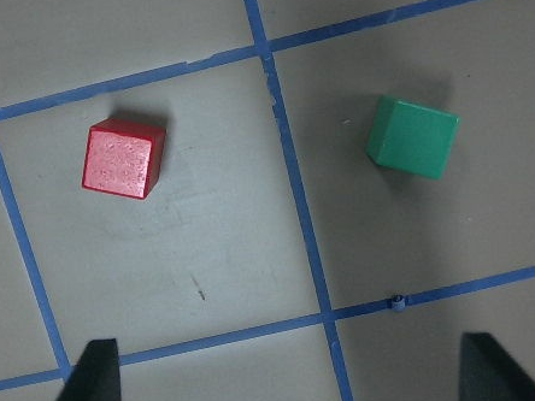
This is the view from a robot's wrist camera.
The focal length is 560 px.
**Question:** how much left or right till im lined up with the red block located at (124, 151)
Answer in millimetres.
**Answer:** left: 101

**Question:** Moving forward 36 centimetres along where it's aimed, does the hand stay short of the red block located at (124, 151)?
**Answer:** No

